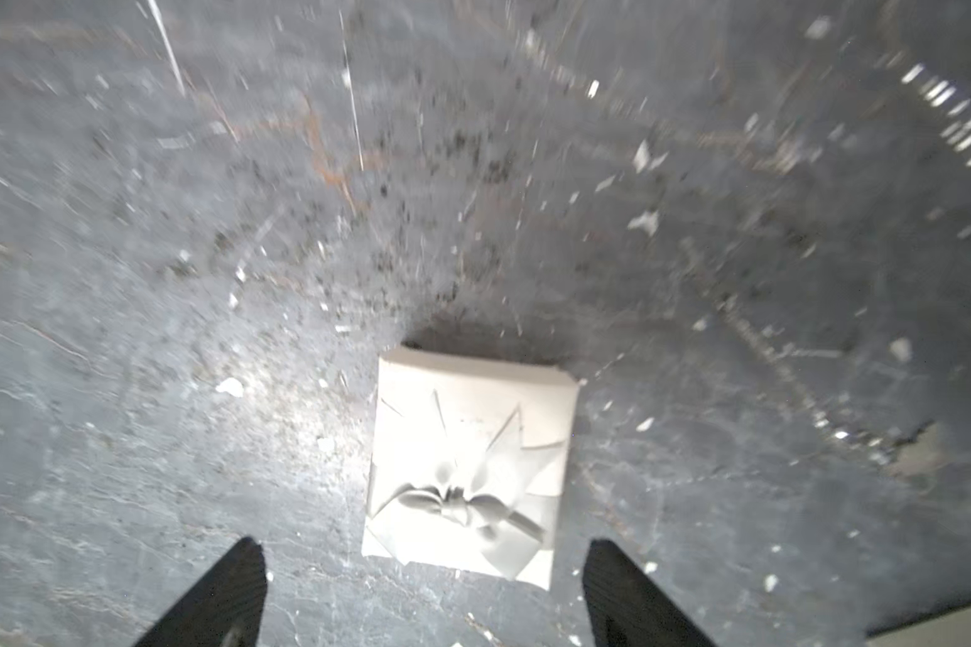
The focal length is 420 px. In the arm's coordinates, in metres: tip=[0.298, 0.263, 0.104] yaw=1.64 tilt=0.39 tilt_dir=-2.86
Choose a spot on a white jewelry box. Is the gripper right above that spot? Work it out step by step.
White jewelry box: at (471, 462)
Going straight down, the gripper lands at: (461, 459)
Error right in the image: about 0.004 m
Error up in the image: about 0.000 m
Image right, in the arm's axes = (cos(yaw), sin(yaw)) = (cos(1.64), sin(1.64)) = (-0.069, 0.998)
Image up, in the arm's axes = (-sin(yaw), cos(yaw)) = (-0.998, -0.069)
Move = error right * image right + error up * image up = 0.004 * (-0.069, 0.998) + 0.000 * (-0.998, -0.069) = (0.000, 0.004) m
New position = tip + move = (0.298, 0.263) + (0.000, 0.004) = (0.298, 0.267) m
Length of the move = sqrt(0.000^2 + 0.004^2) = 0.004 m
Lined up (within 0.02 m)? 0.004 < 0.02, so yes
